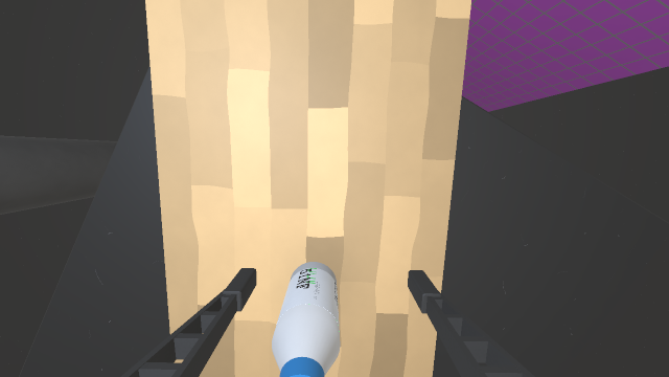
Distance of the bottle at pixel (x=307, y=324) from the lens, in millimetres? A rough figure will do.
180 millimetres
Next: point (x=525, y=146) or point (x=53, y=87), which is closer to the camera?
Point (x=525, y=146)
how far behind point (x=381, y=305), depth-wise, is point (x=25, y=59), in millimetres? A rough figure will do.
732 millimetres
